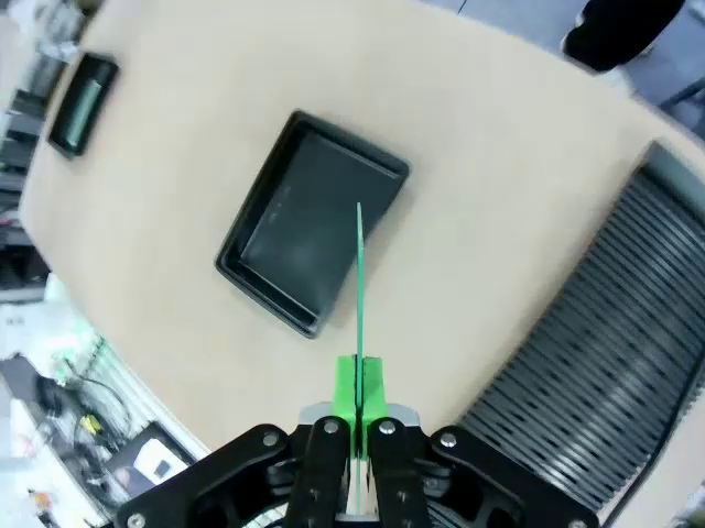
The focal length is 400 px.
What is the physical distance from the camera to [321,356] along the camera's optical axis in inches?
15.70

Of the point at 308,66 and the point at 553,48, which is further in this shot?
the point at 553,48

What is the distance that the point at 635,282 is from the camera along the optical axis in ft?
0.91

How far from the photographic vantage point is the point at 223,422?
0.44 metres

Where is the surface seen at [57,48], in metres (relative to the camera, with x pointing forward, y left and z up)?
(1.120, 1.244, 0.949)

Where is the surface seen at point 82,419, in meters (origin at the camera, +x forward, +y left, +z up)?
(0.704, 0.616, -0.331)

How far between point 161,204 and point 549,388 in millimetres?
495

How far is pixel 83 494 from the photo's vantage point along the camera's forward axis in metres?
0.76

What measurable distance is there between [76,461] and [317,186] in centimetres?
97.9

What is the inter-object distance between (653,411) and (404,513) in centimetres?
33.4

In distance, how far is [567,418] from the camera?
0.30 metres

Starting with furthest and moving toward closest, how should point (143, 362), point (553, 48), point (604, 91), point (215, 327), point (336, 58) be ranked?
point (553, 48), point (143, 362), point (215, 327), point (336, 58), point (604, 91)

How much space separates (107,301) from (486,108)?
567 millimetres

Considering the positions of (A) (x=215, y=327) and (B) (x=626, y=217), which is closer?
(B) (x=626, y=217)

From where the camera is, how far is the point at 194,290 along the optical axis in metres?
0.45

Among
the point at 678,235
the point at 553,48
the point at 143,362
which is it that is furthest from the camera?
the point at 553,48

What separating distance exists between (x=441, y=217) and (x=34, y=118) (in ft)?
6.24

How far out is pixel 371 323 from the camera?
0.38 metres

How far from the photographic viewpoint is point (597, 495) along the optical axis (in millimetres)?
281

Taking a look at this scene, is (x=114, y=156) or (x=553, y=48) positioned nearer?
(x=114, y=156)

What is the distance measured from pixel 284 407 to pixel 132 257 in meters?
0.30

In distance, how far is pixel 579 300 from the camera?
297 mm

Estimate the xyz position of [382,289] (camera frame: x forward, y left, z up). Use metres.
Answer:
(0.377, -0.028, -0.015)
